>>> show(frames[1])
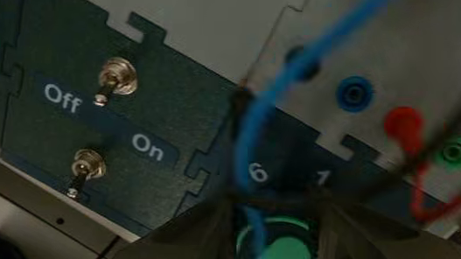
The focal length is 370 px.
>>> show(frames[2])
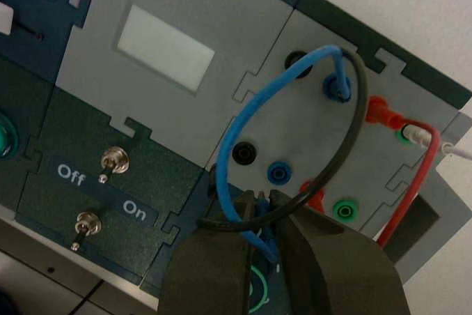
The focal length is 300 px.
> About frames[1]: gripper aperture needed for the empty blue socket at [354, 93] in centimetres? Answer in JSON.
{"answer_cm": 1.4}
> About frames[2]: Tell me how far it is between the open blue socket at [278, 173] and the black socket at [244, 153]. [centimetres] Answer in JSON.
{"answer_cm": 2.3}
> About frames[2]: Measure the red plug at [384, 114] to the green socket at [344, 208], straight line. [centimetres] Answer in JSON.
{"answer_cm": 6.6}
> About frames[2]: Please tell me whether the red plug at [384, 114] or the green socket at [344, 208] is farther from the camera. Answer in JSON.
{"answer": "green socket"}
